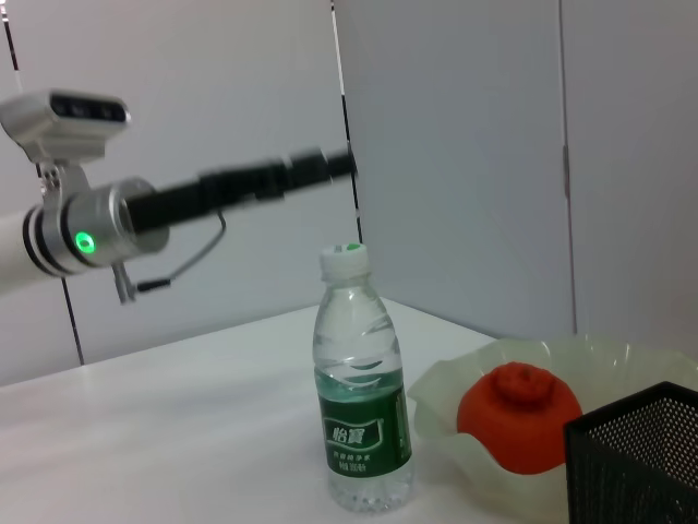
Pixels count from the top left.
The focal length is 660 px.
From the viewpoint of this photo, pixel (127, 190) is 44.4 centimetres away.
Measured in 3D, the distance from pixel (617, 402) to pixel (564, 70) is 35.0 centimetres.
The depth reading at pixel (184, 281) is 88.5 centimetres.
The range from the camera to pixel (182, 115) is 85.0 centimetres.
